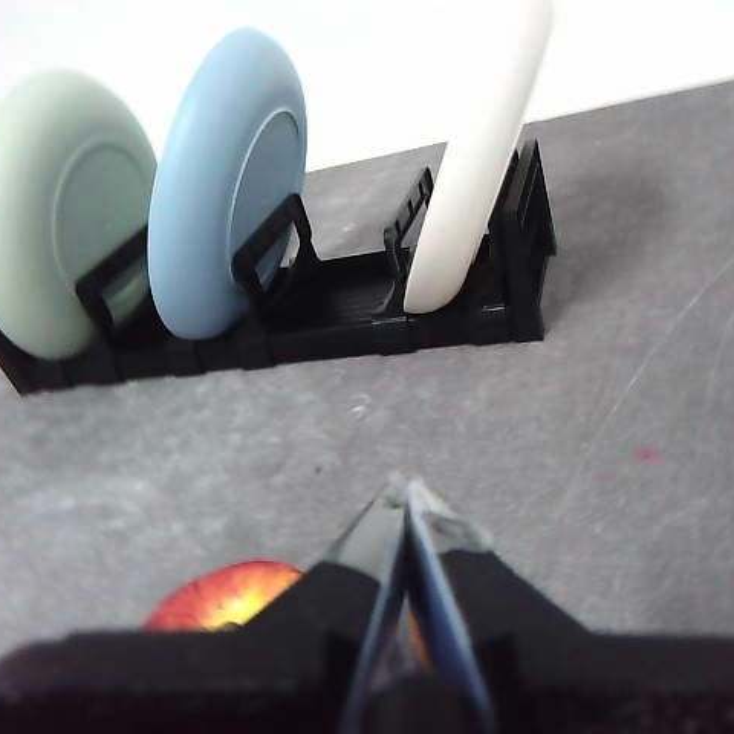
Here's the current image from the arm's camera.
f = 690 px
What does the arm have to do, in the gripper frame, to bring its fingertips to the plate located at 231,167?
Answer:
9.6 cm left, then 3.6 cm up, then 27.6 cm forward.
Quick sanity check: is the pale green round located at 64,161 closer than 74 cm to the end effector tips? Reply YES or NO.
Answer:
YES.
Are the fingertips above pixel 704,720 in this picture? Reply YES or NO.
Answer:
YES.
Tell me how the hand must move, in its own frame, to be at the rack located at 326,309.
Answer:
5.8 cm left, then 7.0 cm down, then 36.1 cm forward.
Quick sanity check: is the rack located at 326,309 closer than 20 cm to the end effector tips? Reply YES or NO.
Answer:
NO.
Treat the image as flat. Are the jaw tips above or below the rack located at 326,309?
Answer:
Below.
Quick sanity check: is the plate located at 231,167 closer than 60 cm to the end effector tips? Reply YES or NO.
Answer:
YES.
